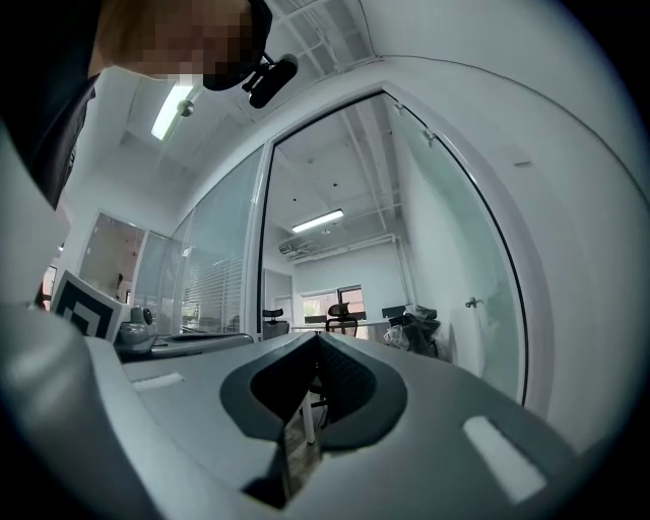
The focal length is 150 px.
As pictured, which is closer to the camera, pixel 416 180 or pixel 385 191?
pixel 416 180

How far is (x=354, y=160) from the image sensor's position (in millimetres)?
2635

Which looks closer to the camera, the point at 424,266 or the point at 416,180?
the point at 416,180

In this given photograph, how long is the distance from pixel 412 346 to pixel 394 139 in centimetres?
324.0

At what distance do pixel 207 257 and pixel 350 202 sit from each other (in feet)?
11.594

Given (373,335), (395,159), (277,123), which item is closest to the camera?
(277,123)

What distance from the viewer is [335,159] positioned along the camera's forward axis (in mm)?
2613

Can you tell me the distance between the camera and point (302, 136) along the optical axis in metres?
2.113

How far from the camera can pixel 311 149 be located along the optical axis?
7.763ft

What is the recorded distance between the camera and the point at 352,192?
11.362 ft

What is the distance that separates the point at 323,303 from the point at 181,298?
410.7 centimetres

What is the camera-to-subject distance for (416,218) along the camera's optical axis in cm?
248.8

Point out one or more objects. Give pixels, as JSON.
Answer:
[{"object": "small metal fitting", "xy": [469, 302]}]

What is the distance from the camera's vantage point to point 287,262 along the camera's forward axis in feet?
16.843

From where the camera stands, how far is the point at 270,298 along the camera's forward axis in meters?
4.104

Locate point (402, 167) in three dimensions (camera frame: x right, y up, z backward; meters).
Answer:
(1.385, 1.553, -2.254)

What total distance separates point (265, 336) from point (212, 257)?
1700 mm

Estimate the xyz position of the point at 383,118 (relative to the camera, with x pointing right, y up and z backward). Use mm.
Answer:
(939, 2138, -1794)
